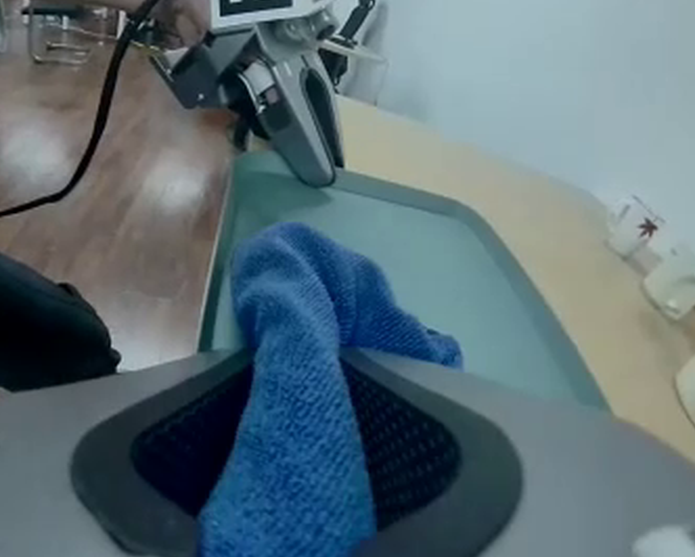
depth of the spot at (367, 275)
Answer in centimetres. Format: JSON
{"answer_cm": 13.0}

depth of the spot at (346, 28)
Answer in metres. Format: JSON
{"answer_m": 2.239}

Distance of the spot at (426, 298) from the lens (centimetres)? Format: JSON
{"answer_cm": 21.0}

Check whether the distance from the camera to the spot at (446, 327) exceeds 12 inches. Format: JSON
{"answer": false}

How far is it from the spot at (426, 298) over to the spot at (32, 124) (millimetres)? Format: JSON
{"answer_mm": 1925}

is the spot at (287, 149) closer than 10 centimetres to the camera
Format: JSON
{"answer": false}

